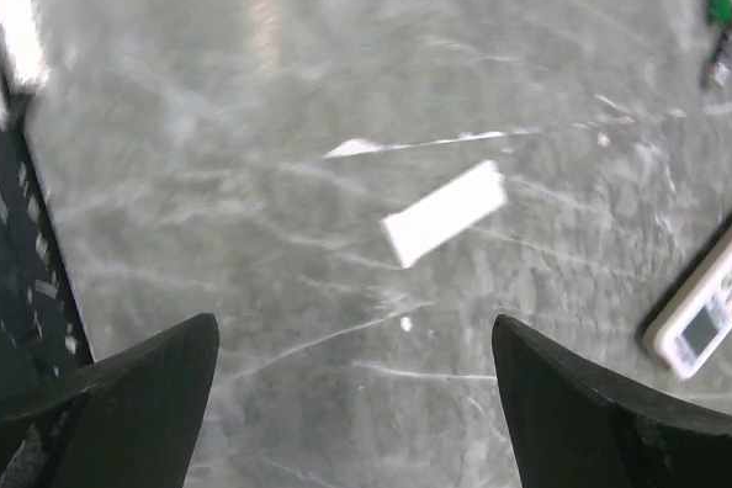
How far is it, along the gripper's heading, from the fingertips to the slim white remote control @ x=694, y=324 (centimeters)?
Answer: 8.0 centimeters.
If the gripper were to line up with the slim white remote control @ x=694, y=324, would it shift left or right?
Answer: Right.
